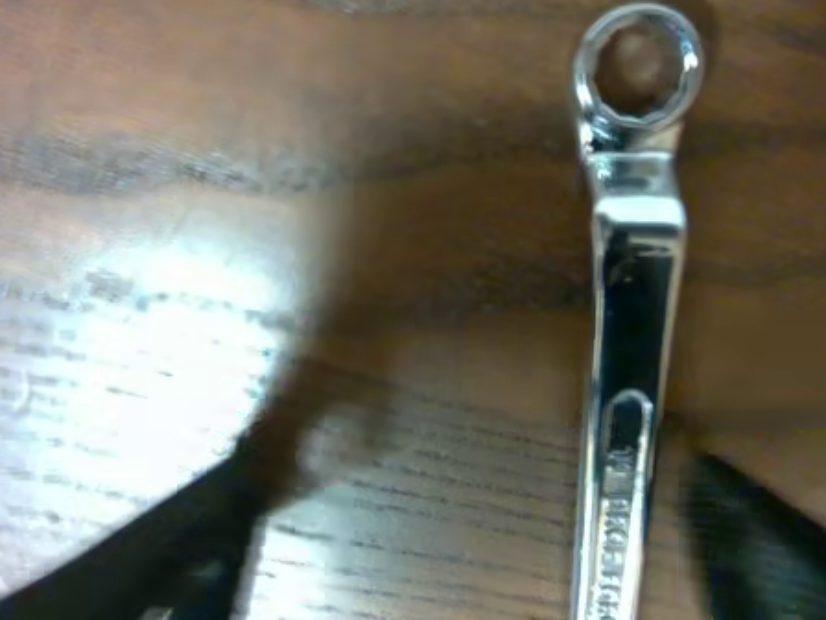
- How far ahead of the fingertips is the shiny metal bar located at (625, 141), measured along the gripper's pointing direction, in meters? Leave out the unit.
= 0.011
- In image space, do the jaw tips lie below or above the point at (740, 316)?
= below
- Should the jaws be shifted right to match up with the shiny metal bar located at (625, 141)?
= yes
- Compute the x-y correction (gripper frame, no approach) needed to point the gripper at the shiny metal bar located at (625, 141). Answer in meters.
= right: 0.022 / up: 0.055
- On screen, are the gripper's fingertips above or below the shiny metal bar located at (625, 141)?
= below
